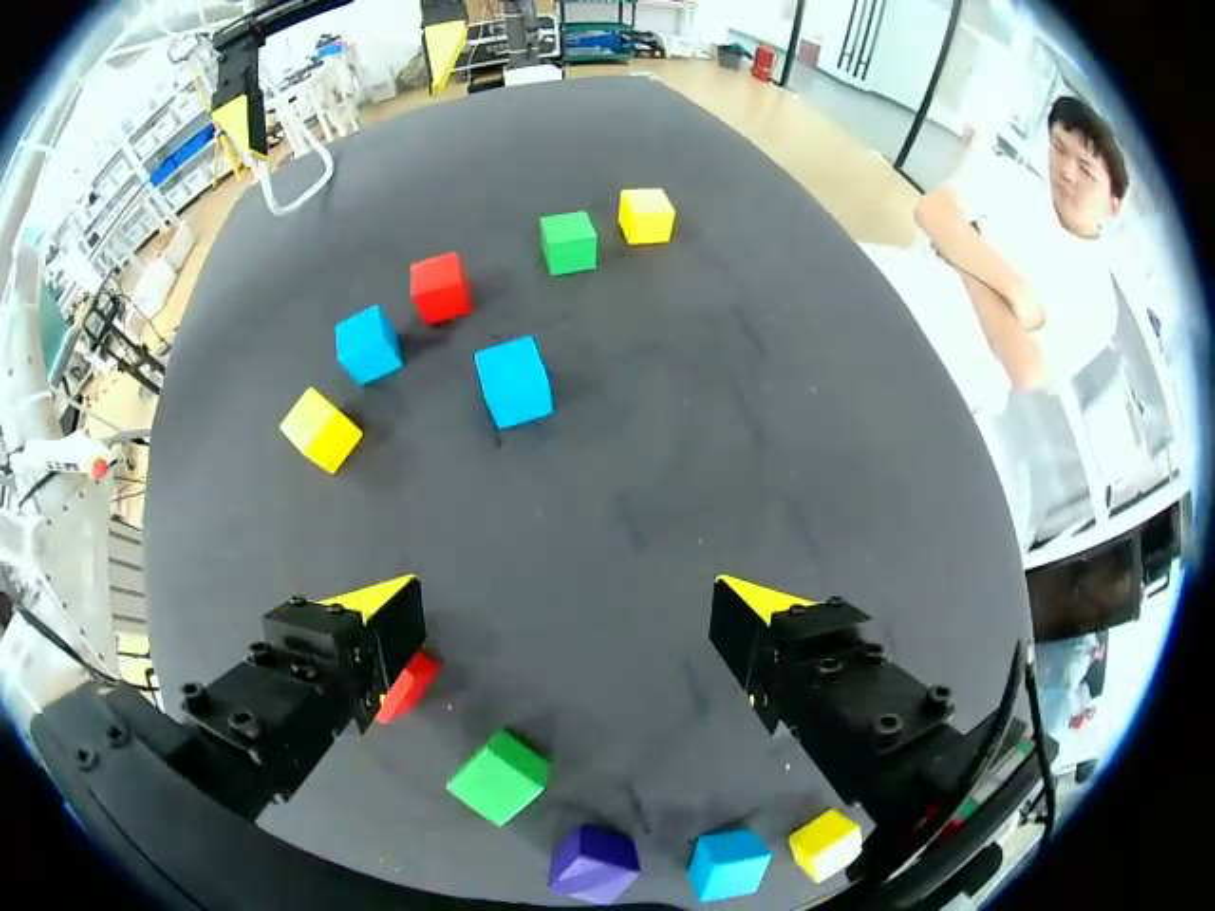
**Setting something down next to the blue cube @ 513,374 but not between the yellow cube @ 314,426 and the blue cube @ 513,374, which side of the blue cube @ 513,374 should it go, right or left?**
right

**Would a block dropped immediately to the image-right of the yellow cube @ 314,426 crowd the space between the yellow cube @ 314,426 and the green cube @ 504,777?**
yes

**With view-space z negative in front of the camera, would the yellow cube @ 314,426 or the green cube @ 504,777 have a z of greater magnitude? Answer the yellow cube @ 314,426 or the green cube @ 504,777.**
the yellow cube

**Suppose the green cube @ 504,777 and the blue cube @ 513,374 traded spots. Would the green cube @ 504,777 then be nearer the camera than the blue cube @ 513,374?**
no

